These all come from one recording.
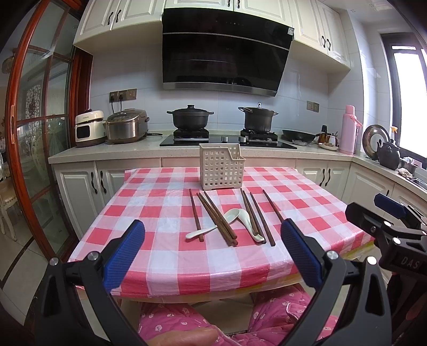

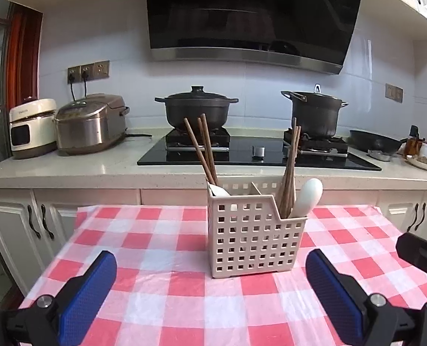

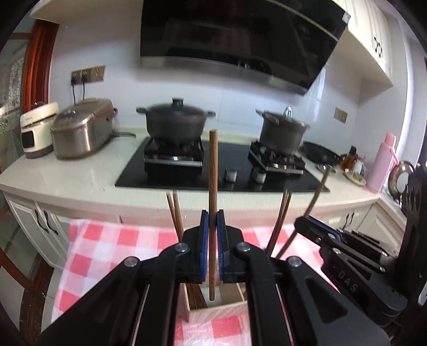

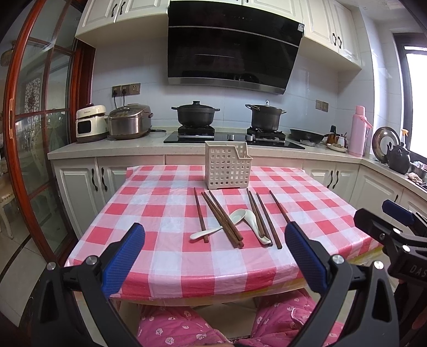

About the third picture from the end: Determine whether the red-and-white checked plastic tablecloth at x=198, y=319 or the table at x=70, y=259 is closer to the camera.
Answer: the red-and-white checked plastic tablecloth
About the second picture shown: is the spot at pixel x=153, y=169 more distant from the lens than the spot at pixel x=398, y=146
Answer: nope
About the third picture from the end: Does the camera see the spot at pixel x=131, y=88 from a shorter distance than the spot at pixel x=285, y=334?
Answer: nope
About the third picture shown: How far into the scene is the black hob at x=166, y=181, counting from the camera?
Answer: 0.472 metres
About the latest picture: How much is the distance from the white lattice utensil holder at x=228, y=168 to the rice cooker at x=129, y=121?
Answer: 0.700 metres
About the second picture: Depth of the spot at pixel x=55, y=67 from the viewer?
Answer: 0.964 metres
